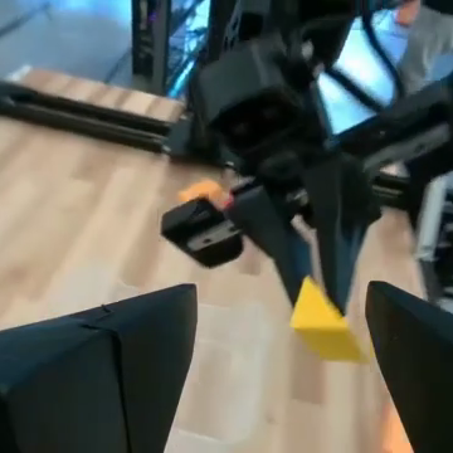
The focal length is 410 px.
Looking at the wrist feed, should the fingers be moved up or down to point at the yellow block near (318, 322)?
down
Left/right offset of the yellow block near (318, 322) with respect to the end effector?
right: 0.024 m
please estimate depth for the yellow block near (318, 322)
0.183 m
